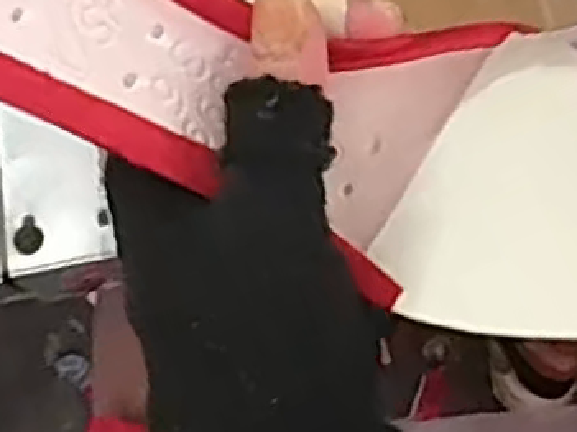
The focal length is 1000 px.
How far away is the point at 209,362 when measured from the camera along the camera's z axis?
219 millimetres

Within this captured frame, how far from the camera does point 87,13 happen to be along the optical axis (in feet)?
0.71

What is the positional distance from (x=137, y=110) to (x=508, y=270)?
89 millimetres

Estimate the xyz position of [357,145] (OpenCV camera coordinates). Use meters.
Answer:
(0.017, -0.017, 0.240)

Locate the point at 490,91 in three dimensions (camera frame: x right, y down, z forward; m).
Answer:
(0.046, -0.028, 0.221)

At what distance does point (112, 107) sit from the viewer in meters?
0.22

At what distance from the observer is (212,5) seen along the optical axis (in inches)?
8.49

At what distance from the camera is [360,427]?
0.770ft

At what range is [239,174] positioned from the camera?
20.9 centimetres

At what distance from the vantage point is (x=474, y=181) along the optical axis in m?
0.22

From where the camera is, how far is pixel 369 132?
0.783 ft

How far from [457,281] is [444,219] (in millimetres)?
14

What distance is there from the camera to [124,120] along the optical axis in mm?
223

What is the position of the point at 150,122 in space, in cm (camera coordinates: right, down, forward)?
(-3.0, -2.1, 22.4)
